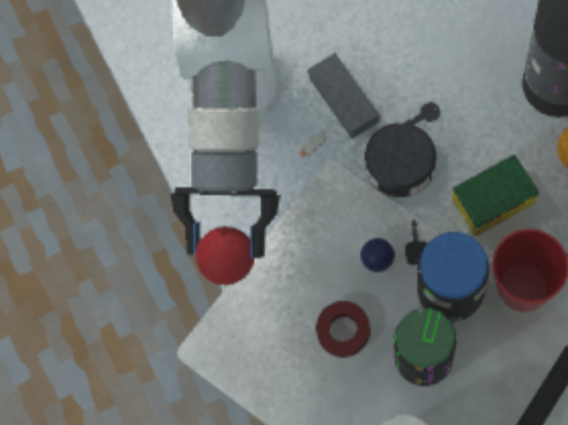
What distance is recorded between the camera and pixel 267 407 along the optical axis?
1475mm

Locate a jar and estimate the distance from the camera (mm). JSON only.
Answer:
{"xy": [424, 346], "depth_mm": 1370}

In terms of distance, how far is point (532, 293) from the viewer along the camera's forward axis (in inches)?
58.39

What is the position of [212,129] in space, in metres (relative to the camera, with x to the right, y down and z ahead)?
(-0.066, -0.078, 1.211)

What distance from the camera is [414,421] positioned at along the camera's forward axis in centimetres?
134.4

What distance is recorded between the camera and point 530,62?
4.863 feet

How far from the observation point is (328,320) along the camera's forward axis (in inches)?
58.26

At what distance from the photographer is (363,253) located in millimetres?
1488

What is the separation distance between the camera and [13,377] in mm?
2446

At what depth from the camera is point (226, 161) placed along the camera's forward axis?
121.6 centimetres

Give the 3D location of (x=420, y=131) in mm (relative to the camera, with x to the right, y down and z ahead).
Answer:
(161, -96, 1525)
